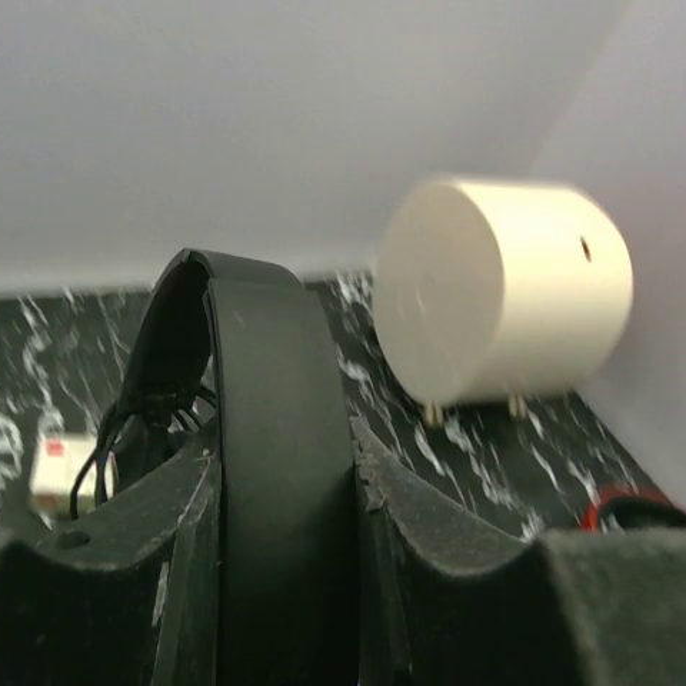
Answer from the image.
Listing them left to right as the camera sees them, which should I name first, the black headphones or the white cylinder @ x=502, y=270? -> The black headphones.
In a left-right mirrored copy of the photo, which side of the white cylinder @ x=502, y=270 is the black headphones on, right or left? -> Right.
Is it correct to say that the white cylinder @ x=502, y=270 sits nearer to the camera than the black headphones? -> No.
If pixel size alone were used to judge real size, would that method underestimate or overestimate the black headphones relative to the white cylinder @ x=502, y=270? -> Overestimate.
